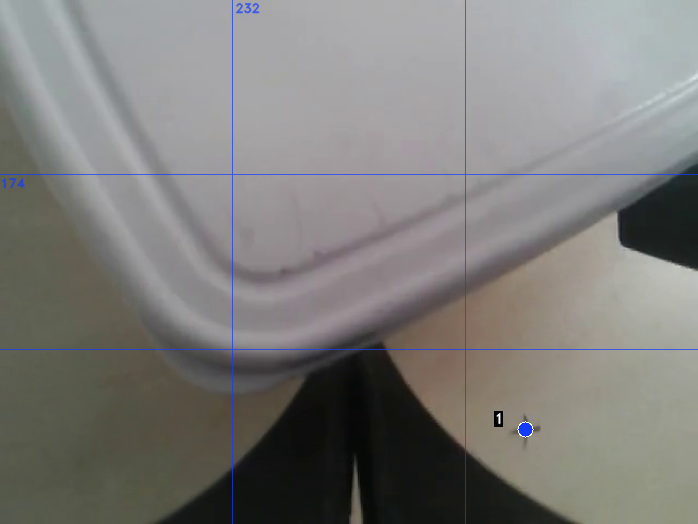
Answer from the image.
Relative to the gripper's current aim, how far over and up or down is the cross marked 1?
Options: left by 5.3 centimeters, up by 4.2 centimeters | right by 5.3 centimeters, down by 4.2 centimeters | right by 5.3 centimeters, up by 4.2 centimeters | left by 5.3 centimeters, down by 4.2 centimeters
right by 5.3 centimeters, down by 4.2 centimeters
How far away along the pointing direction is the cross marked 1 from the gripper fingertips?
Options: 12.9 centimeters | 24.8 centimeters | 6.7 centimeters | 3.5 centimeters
3.5 centimeters
